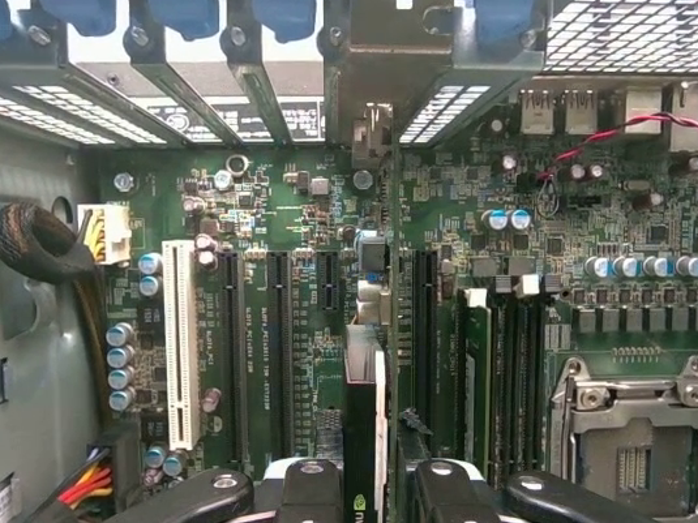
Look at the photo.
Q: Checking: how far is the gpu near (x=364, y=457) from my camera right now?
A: I'd say 0.116 m.
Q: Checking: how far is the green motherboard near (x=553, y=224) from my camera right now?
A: I'd say 0.222 m.
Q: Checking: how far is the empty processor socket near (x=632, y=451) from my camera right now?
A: I'd say 0.227 m.
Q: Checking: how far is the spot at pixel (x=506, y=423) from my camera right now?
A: I'd say 0.224 m.
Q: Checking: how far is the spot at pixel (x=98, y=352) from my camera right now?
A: I'd say 0.213 m.
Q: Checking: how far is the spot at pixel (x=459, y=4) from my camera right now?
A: I'd say 0.106 m.
